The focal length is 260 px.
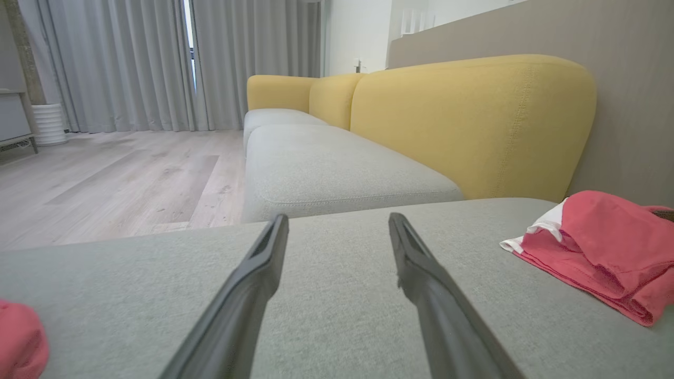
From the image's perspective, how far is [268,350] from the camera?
0.586 ft

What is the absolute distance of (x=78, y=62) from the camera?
254.6cm

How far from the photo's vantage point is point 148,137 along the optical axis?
266.4 centimetres

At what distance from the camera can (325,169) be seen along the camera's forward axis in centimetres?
67.2

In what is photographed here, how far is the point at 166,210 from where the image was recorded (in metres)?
1.189

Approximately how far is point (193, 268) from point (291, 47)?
11.599ft

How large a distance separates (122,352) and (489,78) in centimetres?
85.3

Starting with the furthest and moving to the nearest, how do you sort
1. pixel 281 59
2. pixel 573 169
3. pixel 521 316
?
pixel 281 59, pixel 573 169, pixel 521 316

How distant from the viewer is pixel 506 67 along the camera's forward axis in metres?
0.637

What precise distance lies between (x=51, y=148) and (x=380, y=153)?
9.601 feet

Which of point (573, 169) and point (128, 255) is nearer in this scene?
point (128, 255)

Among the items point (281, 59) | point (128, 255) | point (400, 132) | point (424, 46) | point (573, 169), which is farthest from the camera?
point (281, 59)

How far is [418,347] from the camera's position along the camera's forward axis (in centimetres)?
18.6

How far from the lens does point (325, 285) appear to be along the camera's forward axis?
241 mm

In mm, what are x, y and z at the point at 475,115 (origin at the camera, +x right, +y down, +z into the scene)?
(379, -236, 697)

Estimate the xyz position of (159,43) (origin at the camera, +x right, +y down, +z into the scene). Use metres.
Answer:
(-1.953, -1.737, 2.739)

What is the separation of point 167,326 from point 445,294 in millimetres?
211

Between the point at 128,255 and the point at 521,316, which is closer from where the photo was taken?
the point at 521,316

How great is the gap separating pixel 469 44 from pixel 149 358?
1.384 m

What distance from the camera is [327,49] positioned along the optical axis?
2.982 metres

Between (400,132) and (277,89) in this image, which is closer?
(400,132)

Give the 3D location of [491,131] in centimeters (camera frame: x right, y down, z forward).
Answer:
(39.7, -17.9, 65.6)

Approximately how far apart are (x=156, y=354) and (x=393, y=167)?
0.678 meters
